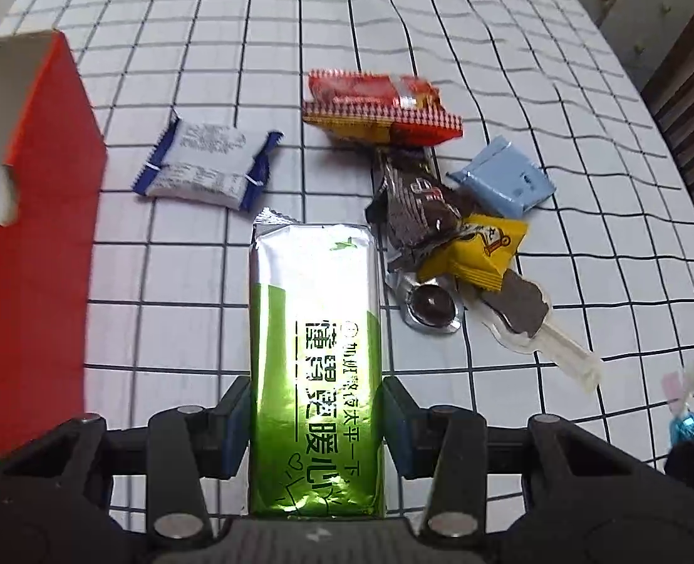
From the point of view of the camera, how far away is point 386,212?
26.7 cm

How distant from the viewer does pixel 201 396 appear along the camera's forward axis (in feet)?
0.76

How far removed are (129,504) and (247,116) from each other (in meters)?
0.26

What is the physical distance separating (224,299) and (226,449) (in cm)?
16.5

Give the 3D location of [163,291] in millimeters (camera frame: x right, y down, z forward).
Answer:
(-103, 5, 250)

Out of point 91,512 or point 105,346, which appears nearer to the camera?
point 91,512

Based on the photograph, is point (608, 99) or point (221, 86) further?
point (608, 99)

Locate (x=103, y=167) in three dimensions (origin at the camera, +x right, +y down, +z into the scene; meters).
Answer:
(-0.158, -0.075, 0.270)

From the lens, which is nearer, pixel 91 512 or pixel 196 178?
pixel 91 512

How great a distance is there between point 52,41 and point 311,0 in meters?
0.27

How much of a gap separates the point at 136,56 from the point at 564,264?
36.5 cm

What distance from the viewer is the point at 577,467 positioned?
0.257 ft

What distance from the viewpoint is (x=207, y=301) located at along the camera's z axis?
25.3cm

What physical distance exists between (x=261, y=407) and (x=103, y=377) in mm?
147

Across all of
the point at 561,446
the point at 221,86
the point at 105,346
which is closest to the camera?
the point at 561,446

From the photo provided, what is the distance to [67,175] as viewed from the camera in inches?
8.28

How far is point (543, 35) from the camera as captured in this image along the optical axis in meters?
0.42

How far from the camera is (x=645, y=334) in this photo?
292mm

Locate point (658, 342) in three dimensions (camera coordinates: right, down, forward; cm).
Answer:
(23.3, 4.5, 29.1)

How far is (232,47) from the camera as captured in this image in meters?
0.34

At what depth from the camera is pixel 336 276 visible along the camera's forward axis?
142 mm

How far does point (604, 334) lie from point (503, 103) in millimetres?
203

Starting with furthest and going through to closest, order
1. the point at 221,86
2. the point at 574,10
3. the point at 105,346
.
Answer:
1. the point at 574,10
2. the point at 221,86
3. the point at 105,346
